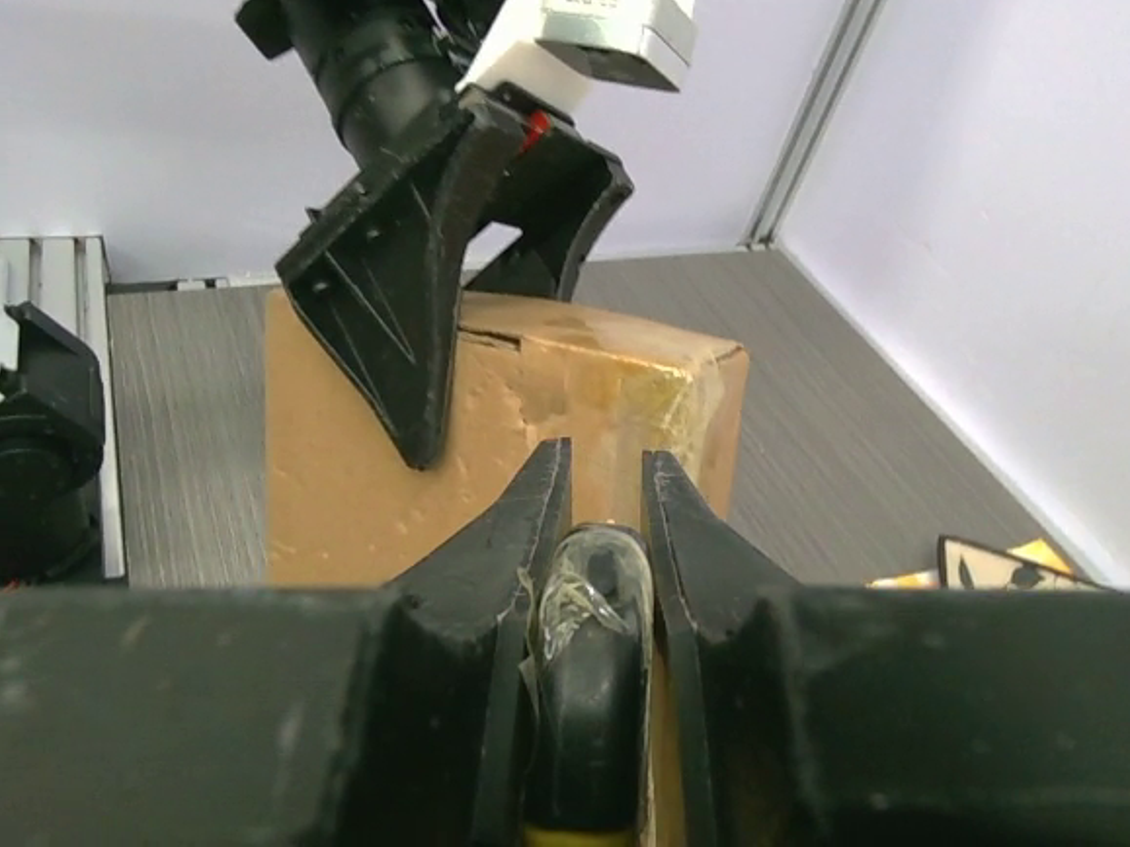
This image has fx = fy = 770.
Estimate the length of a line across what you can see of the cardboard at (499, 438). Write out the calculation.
Physical size ≈ 18.5 cm
Edge pixels: (266, 438), (736, 438)
Size in the image = 736 − 266 = 470 px
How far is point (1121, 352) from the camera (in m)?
0.652
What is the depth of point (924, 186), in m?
0.796
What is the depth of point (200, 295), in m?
0.631
